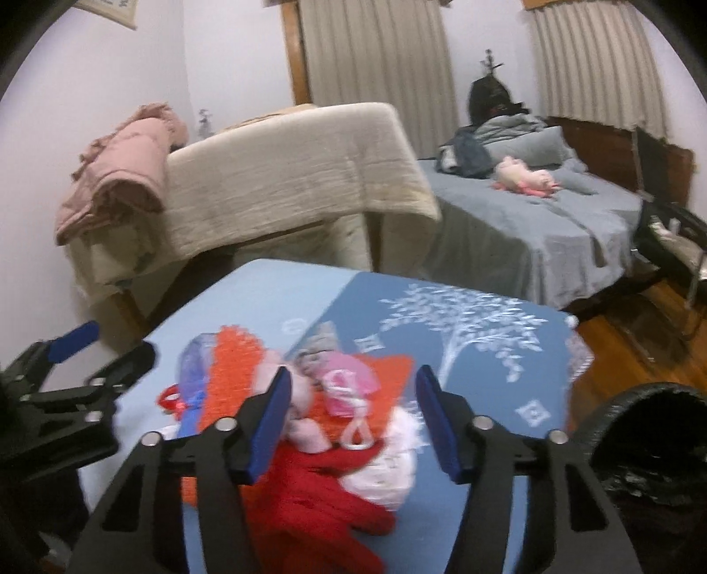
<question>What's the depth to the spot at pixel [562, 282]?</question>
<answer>68.6 cm</answer>
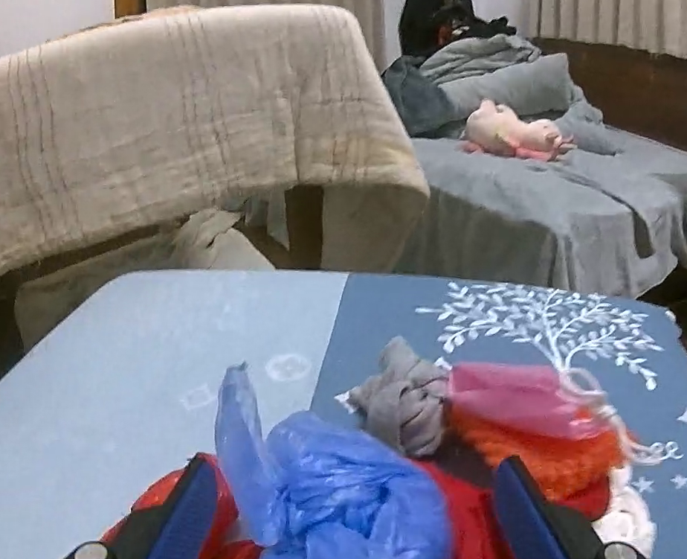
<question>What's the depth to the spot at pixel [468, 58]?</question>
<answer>163.3 cm</answer>
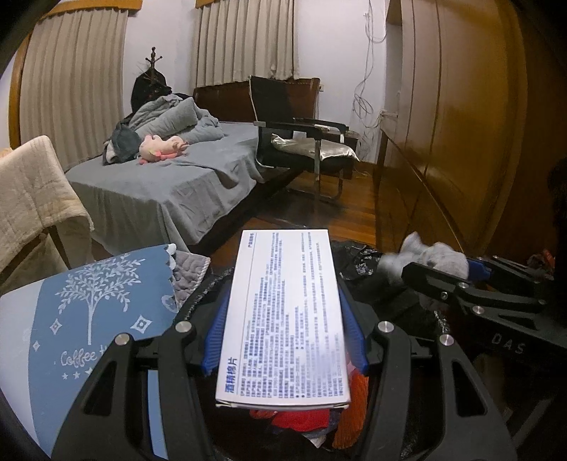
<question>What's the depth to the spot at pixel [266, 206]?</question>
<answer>154.9 cm</answer>
